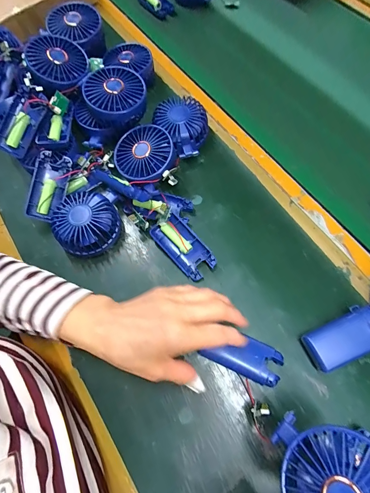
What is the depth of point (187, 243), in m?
0.356
